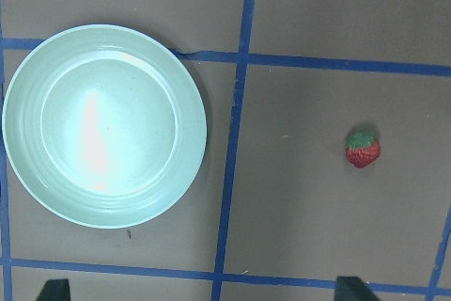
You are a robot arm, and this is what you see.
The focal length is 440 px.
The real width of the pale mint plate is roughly 196 mm.
